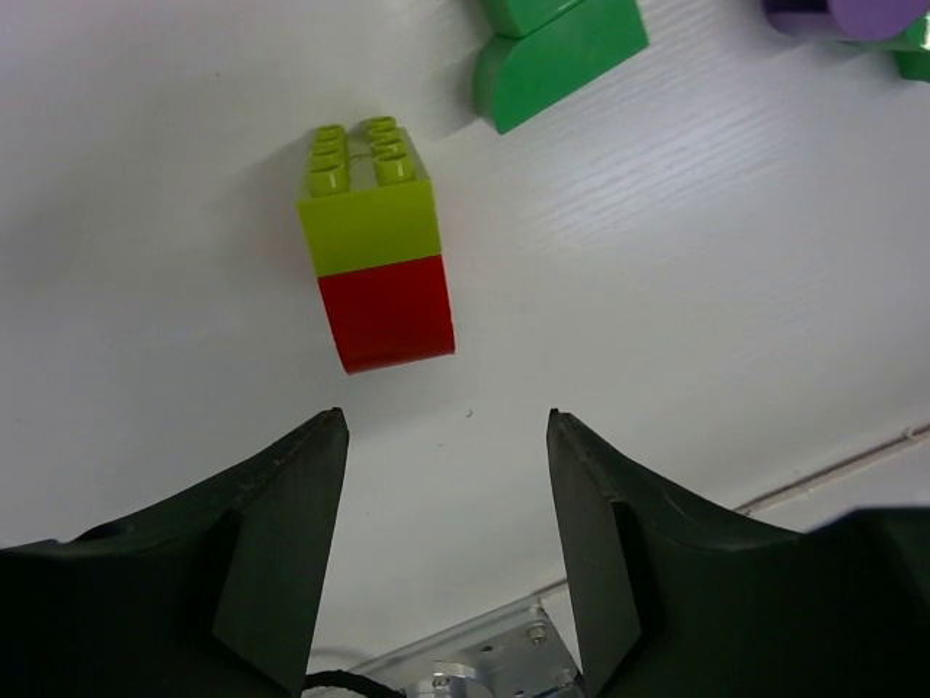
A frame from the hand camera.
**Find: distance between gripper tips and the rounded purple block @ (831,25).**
16.0 cm.

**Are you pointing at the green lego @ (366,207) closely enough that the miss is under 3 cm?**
No.

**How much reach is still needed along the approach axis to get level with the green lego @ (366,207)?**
2.8 cm.

